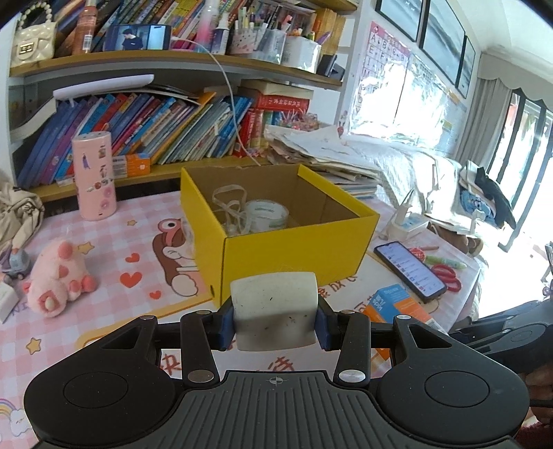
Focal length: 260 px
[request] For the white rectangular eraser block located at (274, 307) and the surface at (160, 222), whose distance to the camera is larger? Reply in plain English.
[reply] Given the white rectangular eraser block located at (274, 307) and the surface at (160, 222), the farther one from the lens is the surface at (160, 222).
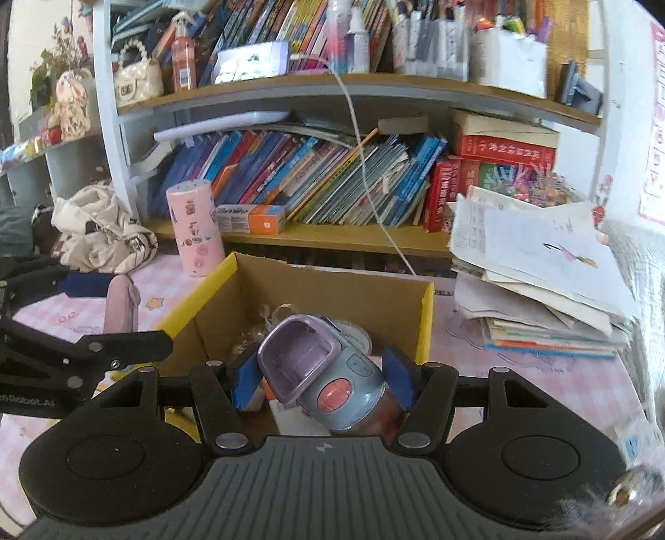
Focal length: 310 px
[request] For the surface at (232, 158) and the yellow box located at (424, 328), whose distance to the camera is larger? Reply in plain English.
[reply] Given the surface at (232, 158) and the yellow box located at (424, 328), the farther one from the lens is the surface at (232, 158).
